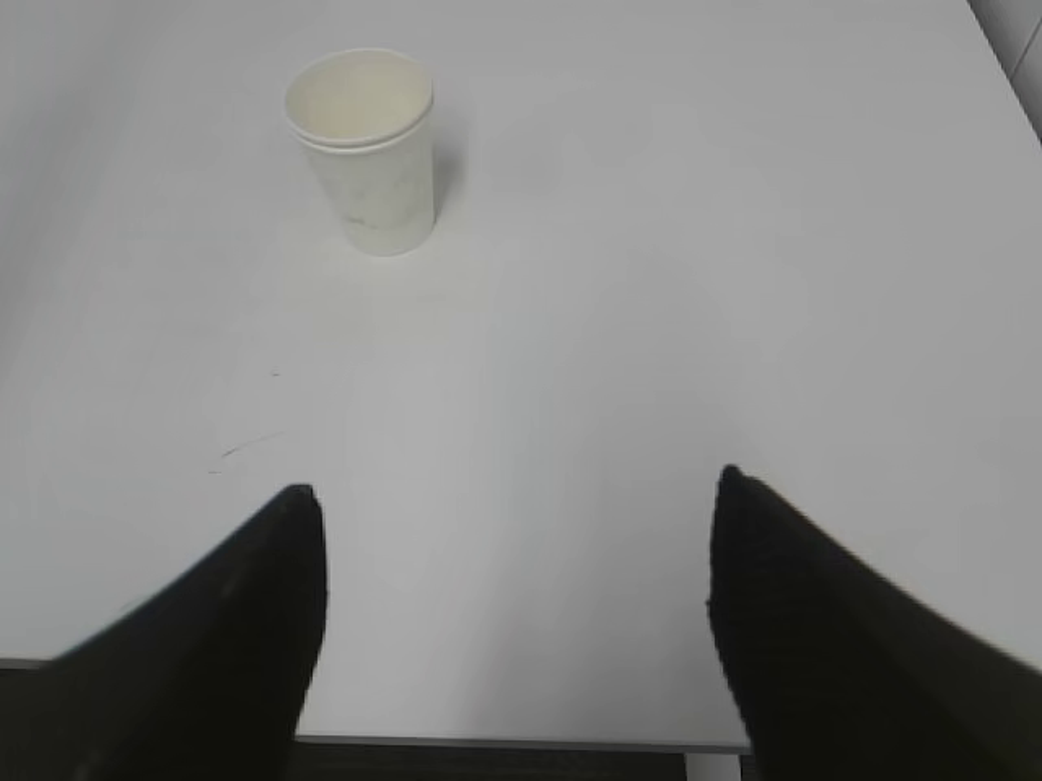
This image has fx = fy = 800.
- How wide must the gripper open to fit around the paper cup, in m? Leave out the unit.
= 0.063
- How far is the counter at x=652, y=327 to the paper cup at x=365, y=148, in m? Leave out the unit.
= 0.164
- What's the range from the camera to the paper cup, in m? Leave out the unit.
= 0.373
